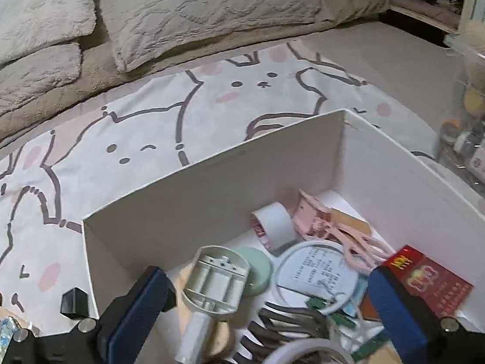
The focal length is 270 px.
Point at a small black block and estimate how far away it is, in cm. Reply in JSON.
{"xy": [74, 300], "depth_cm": 21.1}
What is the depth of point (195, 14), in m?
0.582
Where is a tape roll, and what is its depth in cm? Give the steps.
Location: (272, 222)
Opposite edges: (264, 207), (283, 245)
Size in pixels = sqrt((283 - 264)^2 + (245 - 207)^2) = 42 px
Actual size ≈ 4.2 cm
Depth = focal length * actual size / size in pixels = 270 * 4.2 / 42 = 27.0 cm
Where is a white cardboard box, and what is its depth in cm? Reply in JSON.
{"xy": [204, 202], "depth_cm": 22.9}
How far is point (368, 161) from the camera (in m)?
0.255
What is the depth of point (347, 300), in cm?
21.5
